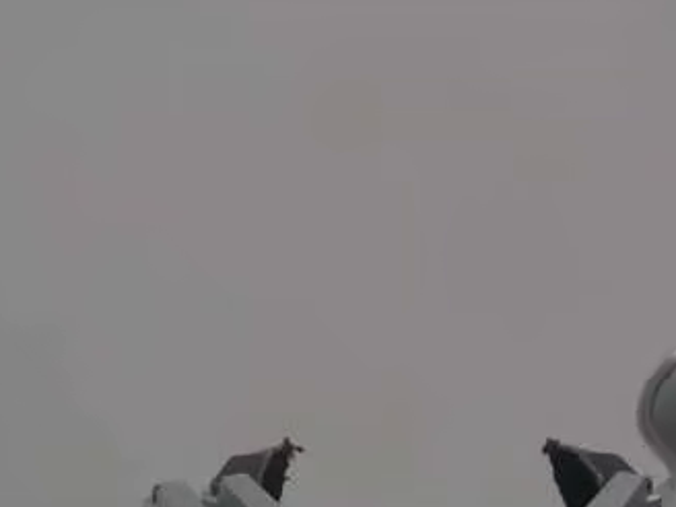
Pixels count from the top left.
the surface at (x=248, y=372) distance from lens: 20.6 in
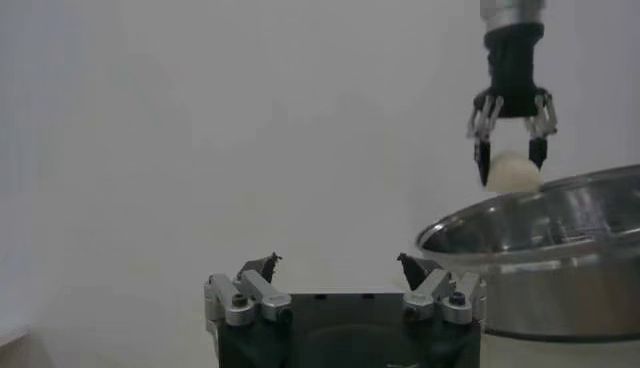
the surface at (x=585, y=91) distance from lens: 26.6 in
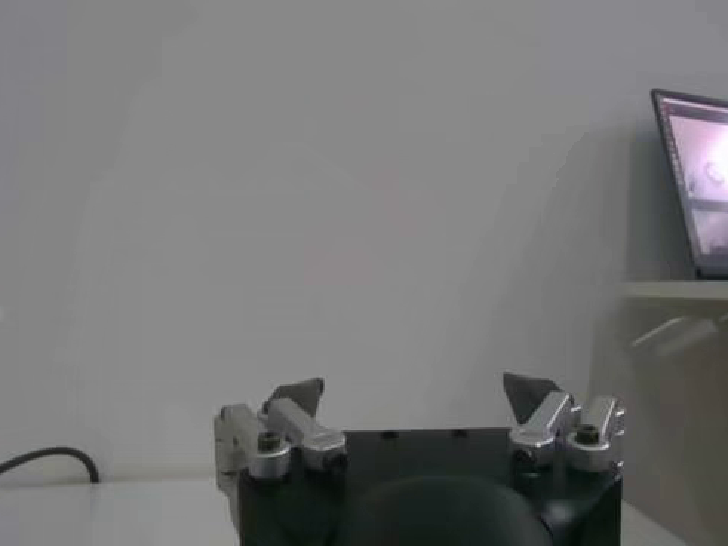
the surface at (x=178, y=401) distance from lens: 20.3 in
